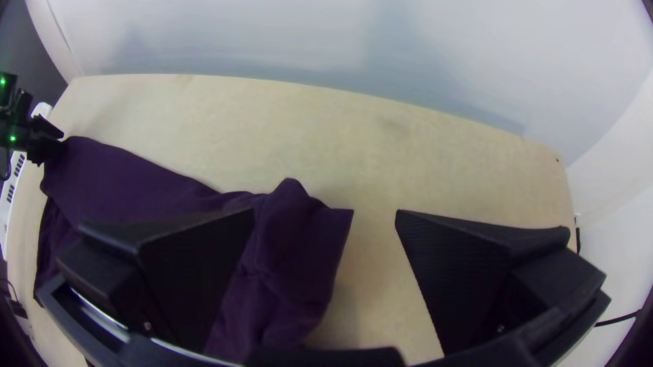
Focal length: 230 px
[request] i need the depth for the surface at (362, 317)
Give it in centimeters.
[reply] Its depth is about 15 centimeters.
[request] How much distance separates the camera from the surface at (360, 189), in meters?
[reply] 0.21 meters from the camera.
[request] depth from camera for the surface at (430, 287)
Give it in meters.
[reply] 0.07 meters or so.
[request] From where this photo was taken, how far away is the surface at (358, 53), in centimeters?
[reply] It's about 35 centimeters away.
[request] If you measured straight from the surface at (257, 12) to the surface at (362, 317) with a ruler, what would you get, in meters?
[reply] Around 0.42 meters.
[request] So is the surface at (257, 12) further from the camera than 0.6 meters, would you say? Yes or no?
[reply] No
